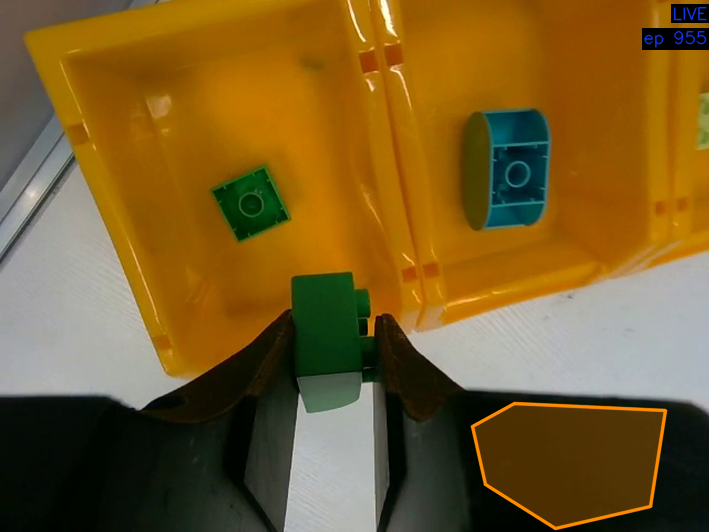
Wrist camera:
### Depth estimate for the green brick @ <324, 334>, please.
127 millimeters, roughly.

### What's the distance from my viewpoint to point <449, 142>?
About 249 millimeters from the camera.

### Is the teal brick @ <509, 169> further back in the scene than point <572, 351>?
no

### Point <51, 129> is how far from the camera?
The depth is 234 millimeters.

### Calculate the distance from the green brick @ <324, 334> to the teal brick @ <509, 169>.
Approximately 143 millimeters.

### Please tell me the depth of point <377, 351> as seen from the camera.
Around 115 millimeters.

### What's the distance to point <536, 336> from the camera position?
304 millimeters.

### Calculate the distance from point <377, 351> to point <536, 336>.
Close to 227 millimeters.

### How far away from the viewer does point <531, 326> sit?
Its depth is about 301 millimeters.

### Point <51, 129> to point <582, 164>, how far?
The distance is about 287 millimeters.

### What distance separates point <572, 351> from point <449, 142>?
I get 180 millimeters.

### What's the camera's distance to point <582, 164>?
Depth: 228 millimeters.

